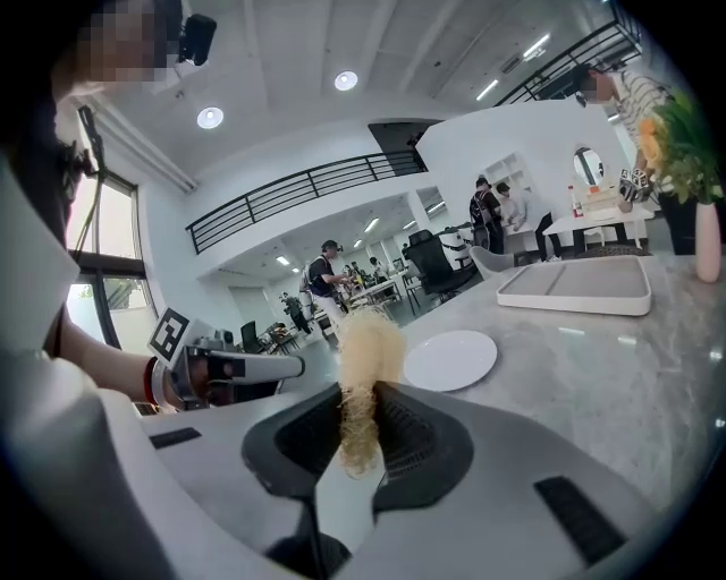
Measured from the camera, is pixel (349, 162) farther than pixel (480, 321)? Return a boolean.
true
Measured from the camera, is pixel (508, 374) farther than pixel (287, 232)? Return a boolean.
false
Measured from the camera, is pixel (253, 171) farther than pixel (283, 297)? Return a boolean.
false
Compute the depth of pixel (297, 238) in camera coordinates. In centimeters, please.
Its depth is about 354 cm.
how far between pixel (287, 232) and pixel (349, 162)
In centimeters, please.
I get 215 cm.
